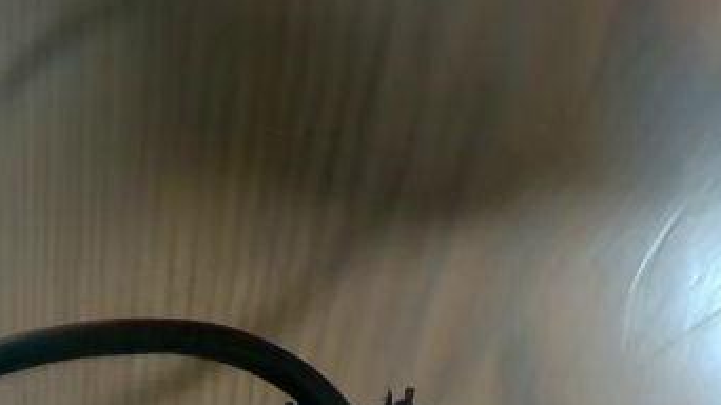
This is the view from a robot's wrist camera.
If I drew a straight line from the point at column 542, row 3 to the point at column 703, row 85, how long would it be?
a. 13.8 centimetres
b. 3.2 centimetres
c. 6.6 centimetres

b

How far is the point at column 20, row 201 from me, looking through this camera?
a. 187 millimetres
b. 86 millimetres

a

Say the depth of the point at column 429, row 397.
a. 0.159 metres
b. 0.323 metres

a

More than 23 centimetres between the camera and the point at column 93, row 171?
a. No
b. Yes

a

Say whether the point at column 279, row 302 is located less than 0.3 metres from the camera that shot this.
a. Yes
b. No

a

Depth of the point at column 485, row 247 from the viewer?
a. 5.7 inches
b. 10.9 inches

a

